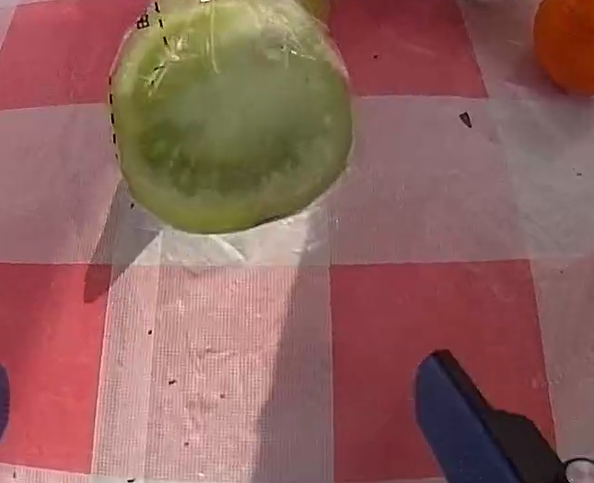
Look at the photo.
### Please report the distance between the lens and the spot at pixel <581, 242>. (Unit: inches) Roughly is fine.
The depth is 6 in.

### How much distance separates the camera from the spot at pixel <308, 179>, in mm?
Roughly 130 mm.

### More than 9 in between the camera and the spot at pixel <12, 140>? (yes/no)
no

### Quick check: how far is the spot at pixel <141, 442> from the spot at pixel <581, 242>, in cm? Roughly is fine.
13 cm or so.

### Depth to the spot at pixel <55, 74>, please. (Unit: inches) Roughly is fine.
7 in from the camera.

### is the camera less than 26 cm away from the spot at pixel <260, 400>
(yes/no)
yes

